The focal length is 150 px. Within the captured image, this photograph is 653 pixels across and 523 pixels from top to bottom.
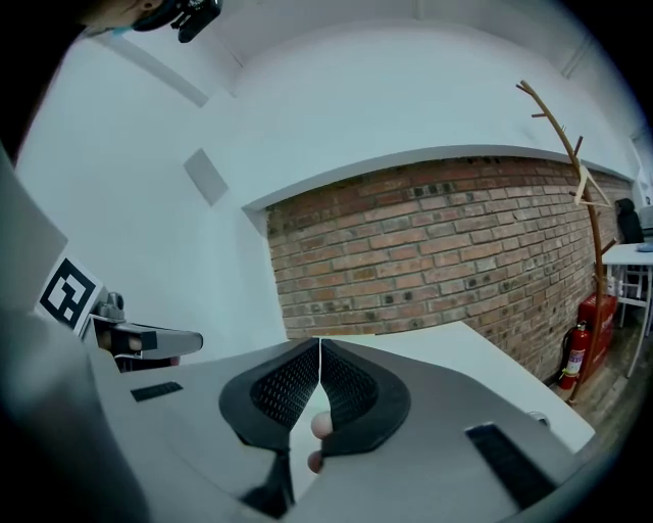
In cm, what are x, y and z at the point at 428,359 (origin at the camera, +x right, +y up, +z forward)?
(30.1, -29.1, 36.2)

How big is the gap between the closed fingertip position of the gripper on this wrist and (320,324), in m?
0.593

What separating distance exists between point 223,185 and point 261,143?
0.260 meters

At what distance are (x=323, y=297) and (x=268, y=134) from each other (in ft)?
2.588

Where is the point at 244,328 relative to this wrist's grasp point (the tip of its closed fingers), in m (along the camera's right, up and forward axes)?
(-0.308, -0.207, 0.419)

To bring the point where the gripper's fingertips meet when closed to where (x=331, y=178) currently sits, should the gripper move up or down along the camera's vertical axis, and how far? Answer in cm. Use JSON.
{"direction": "up", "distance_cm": 36.7}

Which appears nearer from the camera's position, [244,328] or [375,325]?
[244,328]

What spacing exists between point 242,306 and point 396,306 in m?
0.599

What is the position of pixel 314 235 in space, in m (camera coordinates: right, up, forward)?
(-0.051, 0.111, 0.668)

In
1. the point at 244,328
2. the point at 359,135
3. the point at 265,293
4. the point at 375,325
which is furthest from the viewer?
the point at 265,293

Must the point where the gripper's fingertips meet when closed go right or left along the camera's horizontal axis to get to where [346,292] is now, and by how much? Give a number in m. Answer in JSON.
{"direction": "right", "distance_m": 0.089}

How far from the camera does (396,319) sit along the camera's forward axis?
56.6 cm

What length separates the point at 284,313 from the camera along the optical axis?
2.312ft

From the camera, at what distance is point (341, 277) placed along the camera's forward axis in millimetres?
633

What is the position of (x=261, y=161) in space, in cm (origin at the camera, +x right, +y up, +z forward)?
(-28.0, 42.9, 57.5)

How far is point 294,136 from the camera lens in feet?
1.754

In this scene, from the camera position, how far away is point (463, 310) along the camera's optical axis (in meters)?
0.485

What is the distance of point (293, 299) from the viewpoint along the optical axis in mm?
692

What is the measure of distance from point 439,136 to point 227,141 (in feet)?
3.005

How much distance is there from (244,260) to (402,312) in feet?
2.196

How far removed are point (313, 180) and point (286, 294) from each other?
0.509 m

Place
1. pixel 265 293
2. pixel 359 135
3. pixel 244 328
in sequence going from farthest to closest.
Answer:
pixel 265 293
pixel 244 328
pixel 359 135

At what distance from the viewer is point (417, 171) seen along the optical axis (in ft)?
1.781

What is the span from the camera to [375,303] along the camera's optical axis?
0.591m

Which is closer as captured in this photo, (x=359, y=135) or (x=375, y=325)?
(x=359, y=135)

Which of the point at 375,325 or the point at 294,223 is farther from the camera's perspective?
the point at 294,223

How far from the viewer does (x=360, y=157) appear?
1.532ft
